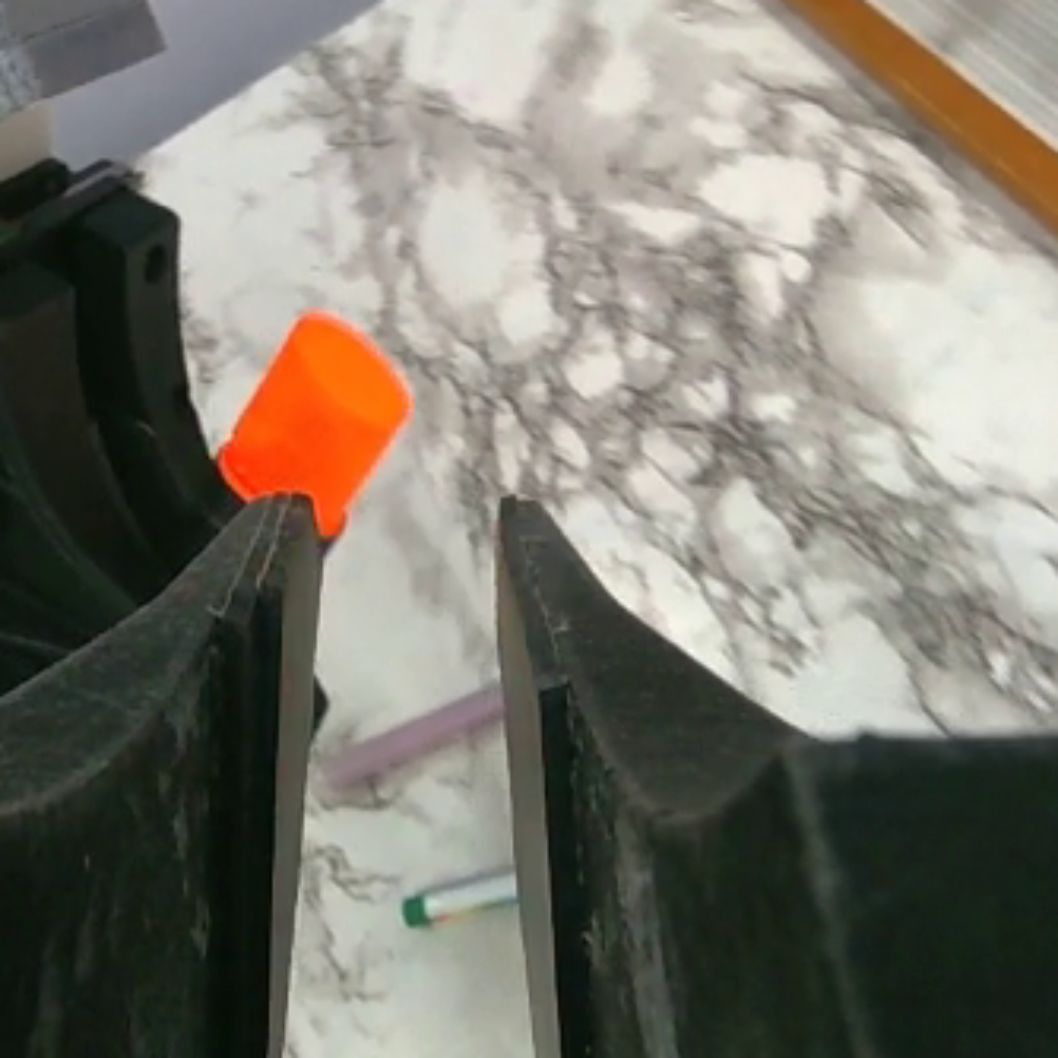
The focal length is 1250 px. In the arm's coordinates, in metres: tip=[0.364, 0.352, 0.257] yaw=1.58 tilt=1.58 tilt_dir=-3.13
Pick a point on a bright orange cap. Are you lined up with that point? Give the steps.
Bright orange cap: pixel (331, 403)
Going straight down, the gripper lands at: (742, 1009)
Offset right in the image ~ -0.027 m
Offset up in the image ~ 0.051 m
Image right, in the arm's axes = (cos(yaw), sin(yaw)) = (cos(1.58), sin(1.58)) = (-0.009, 1.000)
Image up, in the arm's axes = (-sin(yaw), cos(yaw)) = (-1.000, -0.009)
Move = offset right * image right + offset up * image up = -0.027 * (-0.009, 1.000) + 0.051 * (-1.000, -0.009) = (-0.051, -0.027) m
New position = tip + move = (0.364, 0.352) + (-0.051, -0.027) = (0.313, 0.325) m
Length of the move = sqrt((-0.051)**2 + (-0.027)**2) = 0.058 m
Lined up (within 0.02 m)? 0.058 >= 0.02, so no
